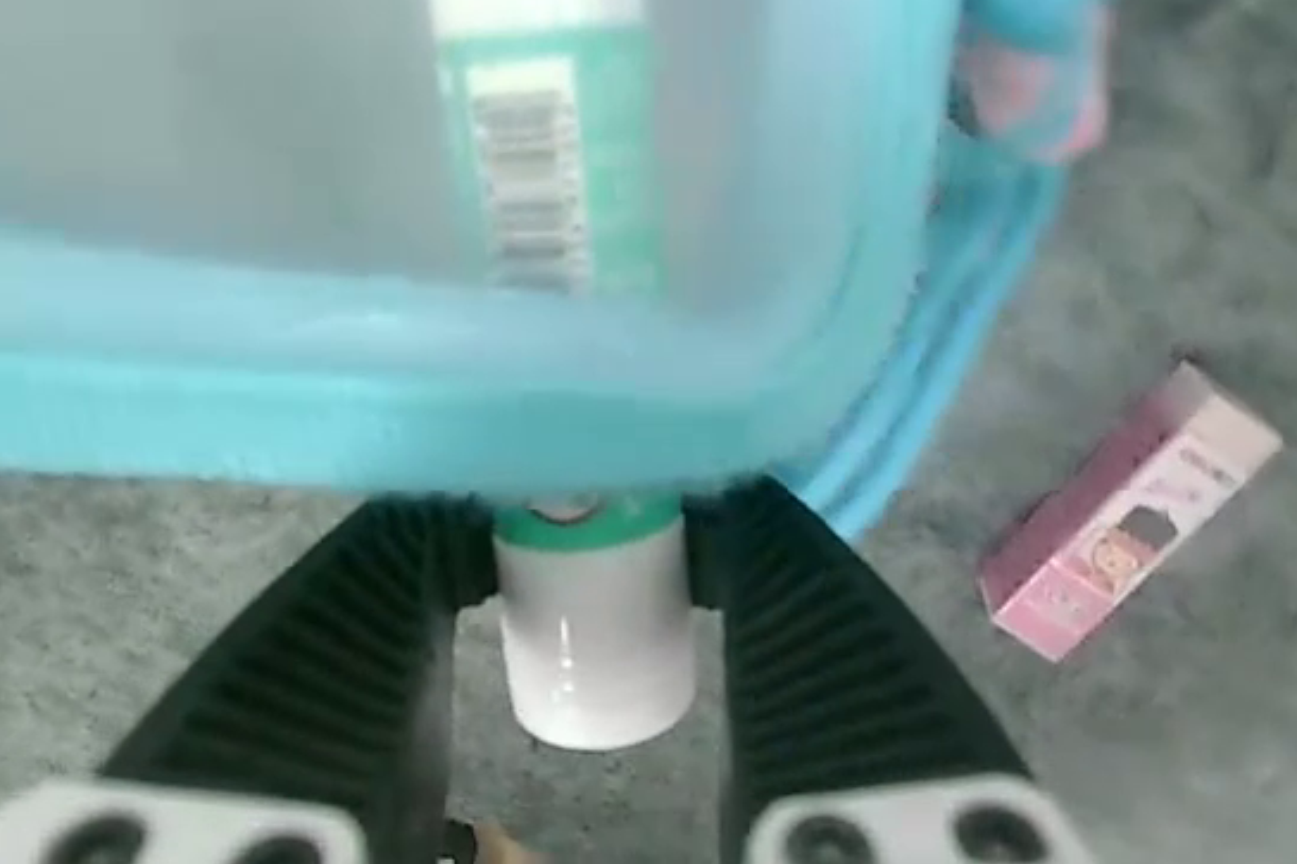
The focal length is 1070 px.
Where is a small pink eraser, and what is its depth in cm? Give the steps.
Pixel: (1188, 443)
Opposite edges: (1004, 627), (1235, 400)
Size in the image = √((1235 - 1004)² + (627 - 400)²) = 324 px
Actual size ≈ 5.9 cm
Depth = focal length · actual size / size in the image = 1070 · 5.9 / 324 = 19.5 cm
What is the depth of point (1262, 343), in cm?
19.5
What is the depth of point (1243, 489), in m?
0.21
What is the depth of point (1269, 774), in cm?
24.3
